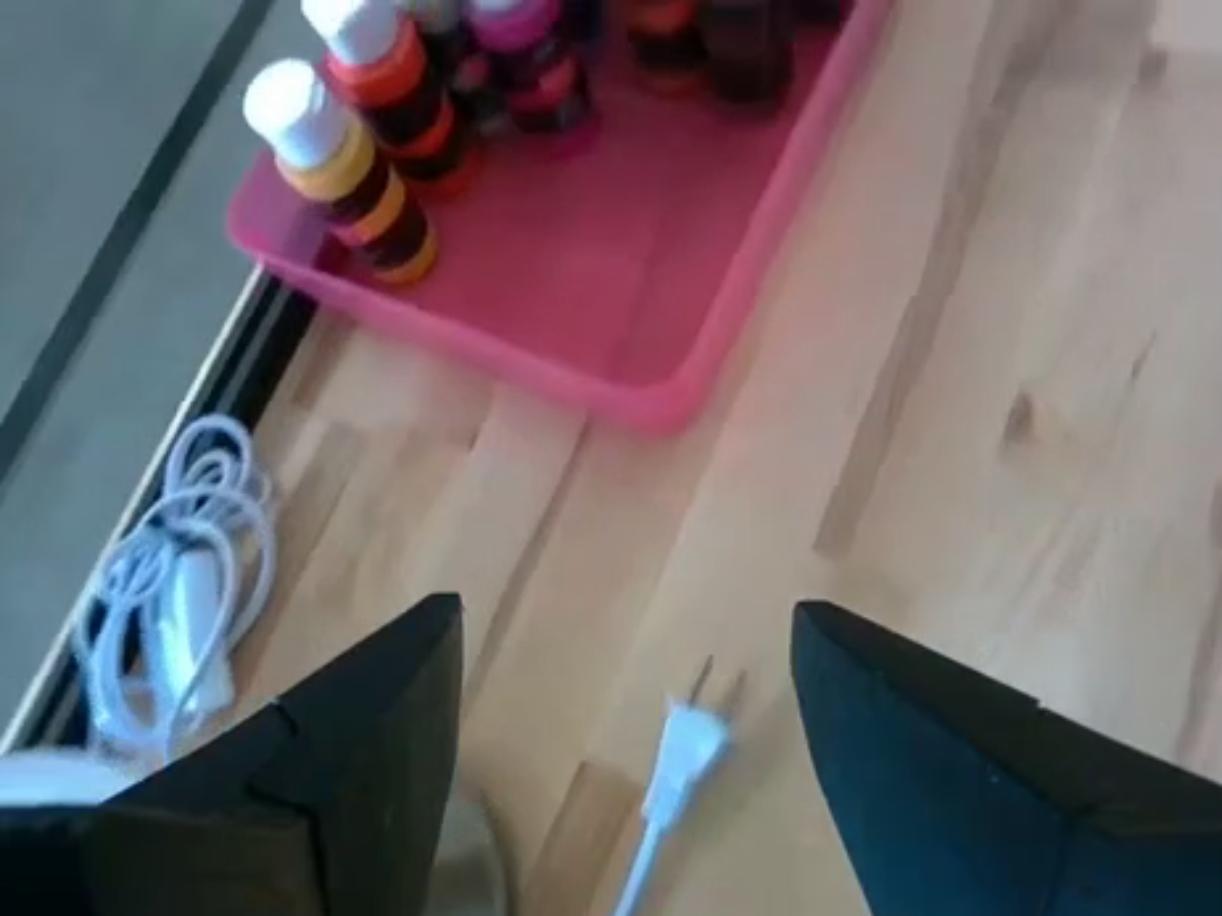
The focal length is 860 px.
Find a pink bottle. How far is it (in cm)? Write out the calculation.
Pixel: (534, 56)
Edges: (497, 83), (577, 54)
Apparent size = √((577 - 497)² + (83 - 54)²) = 85 px
Real size ≈ 3.2 cm
Depth = focal length · real size / apparent size = 860 · 3.2 / 85 = 32.4 cm
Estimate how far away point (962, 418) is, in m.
0.293
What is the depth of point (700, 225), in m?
0.338
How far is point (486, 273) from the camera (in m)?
0.355
